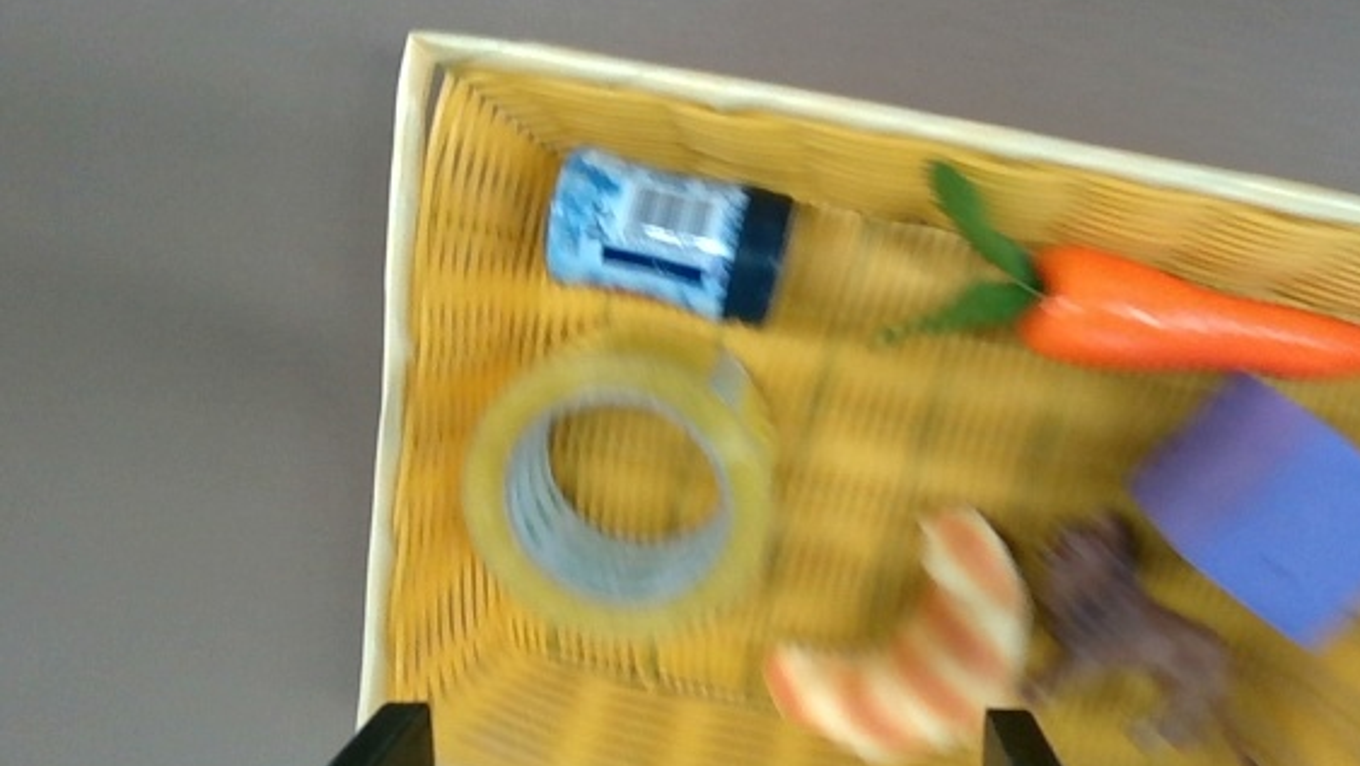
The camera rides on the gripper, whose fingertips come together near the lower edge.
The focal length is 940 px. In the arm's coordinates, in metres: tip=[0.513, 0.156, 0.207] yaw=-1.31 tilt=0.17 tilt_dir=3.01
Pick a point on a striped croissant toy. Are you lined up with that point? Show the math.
Striped croissant toy: at (916, 653)
Spot straight below the gripper: (779, 399)
Offset right in the picture ~ 0.053 m
Offset up in the picture ~ -0.094 m
Picture right, in the arm's axes = (cos(yaw), sin(yaw)) = (cos(-1.31), sin(-1.31)) = (0.258, -0.966)
Picture up, in the arm's axes = (-sin(yaw), cos(yaw)) = (0.966, 0.258)
Move = offset right * picture right + offset up * picture up = 0.053 * (0.258, -0.966) + (-0.094) * (0.966, 0.258) = (-0.077, -0.075) m
Goal = tip + move = (0.513, 0.156) + (-0.077, -0.075) = (0.436, 0.081) m
Length of the move = sqrt((-0.077)**2 + (-0.075)**2) = 0.107 m
Lined up (within 0.02 m)? 0.107 >= 0.02, so no
